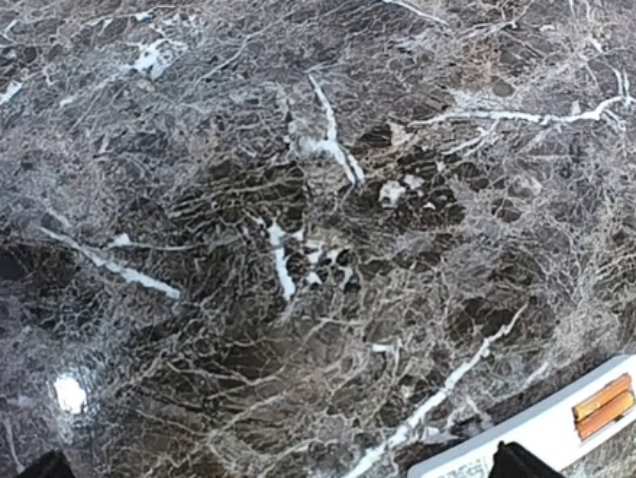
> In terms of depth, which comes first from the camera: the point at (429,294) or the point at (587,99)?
The point at (429,294).
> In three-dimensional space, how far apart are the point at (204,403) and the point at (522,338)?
17.1 centimetres.
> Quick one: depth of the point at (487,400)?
24.5 centimetres.
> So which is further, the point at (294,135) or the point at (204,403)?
The point at (294,135).
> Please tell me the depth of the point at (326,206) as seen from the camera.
26.0 centimetres.
